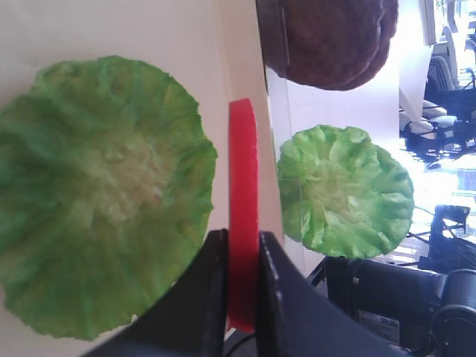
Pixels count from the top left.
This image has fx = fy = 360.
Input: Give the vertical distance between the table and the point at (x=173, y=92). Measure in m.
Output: 0.022 m.
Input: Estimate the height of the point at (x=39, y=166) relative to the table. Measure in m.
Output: 0.019 m.
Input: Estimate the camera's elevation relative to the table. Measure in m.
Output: 0.158 m.
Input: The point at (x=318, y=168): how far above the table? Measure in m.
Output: 0.034 m.
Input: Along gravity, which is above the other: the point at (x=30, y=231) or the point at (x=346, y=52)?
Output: The point at (x=346, y=52).
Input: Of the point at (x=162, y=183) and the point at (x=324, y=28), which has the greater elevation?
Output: The point at (x=324, y=28).
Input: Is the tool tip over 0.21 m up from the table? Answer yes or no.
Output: No.
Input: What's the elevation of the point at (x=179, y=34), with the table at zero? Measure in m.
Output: 0.000 m.
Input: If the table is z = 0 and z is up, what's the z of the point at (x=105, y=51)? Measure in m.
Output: 0.000 m.
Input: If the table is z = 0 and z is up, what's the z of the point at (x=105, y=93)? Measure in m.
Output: 0.020 m.
